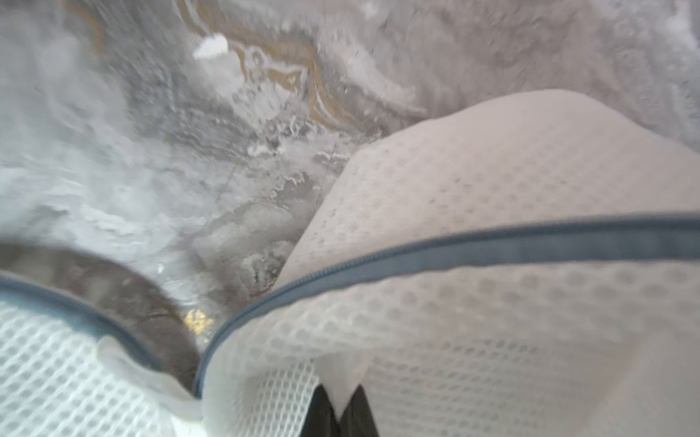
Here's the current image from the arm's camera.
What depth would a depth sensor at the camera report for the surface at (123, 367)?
about 11.1 centimetres
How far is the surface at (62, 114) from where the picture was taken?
about 11.0 centimetres
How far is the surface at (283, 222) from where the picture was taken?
about 13.1 centimetres
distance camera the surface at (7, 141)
about 10.7 centimetres
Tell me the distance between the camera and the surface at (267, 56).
about 12.5 centimetres
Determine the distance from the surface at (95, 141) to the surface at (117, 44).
about 3.2 centimetres
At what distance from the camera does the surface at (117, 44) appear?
about 11.3 centimetres
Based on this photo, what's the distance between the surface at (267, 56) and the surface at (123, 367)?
about 11.4 centimetres
